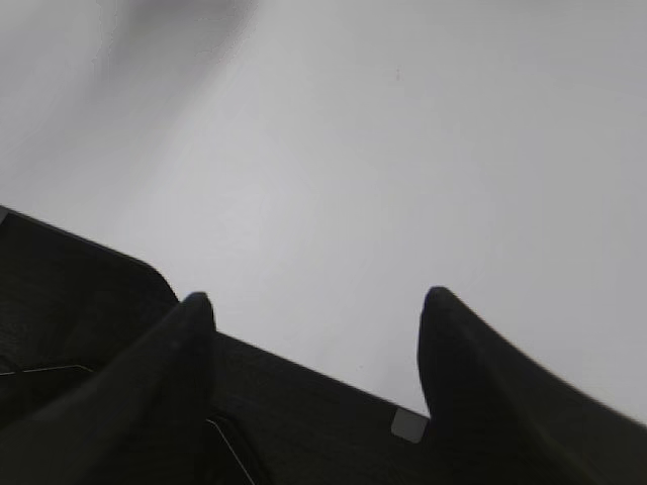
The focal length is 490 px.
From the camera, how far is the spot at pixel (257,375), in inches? Approx. 38.8 inches
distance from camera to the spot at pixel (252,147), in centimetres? Approx. 36.3 centimetres
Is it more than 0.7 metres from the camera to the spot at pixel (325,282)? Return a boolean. False
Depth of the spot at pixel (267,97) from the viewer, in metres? Approx. 0.379 metres
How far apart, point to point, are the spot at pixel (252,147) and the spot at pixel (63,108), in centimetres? Approx. 14.3 centimetres
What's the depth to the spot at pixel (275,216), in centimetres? Approx. 34.2 centimetres
